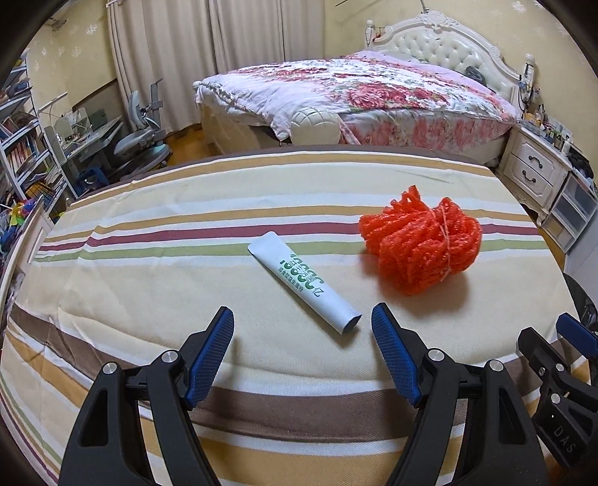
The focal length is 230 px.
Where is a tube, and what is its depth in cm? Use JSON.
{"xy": [268, 248], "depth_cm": 16.3}
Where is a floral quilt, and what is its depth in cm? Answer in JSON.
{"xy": [387, 100], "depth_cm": 46.6}
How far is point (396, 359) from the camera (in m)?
0.080
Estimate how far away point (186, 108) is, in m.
1.958
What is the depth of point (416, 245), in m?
0.114
